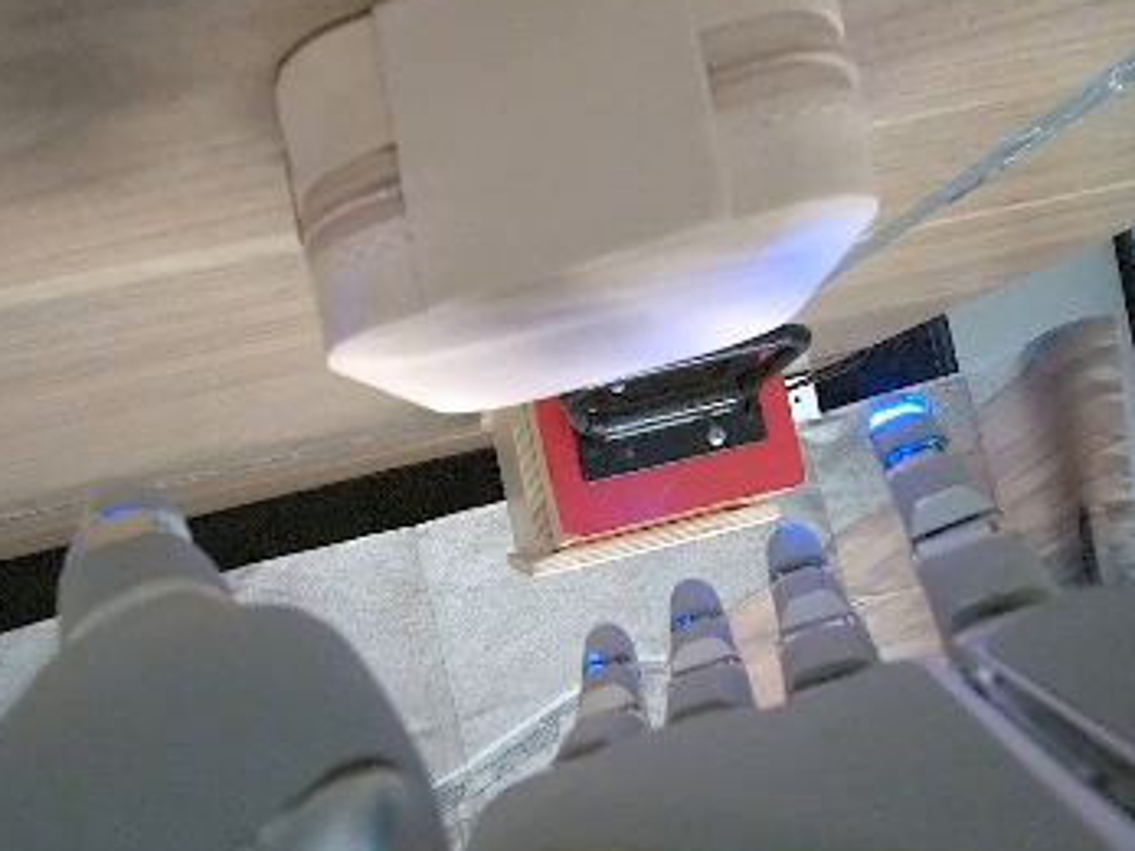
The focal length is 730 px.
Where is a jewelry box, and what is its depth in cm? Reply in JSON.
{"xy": [574, 148], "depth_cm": 11.0}
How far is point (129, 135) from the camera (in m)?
0.13
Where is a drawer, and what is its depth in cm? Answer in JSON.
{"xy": [655, 466], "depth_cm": 33.1}
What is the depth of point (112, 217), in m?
0.16
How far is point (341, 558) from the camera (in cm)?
74.2
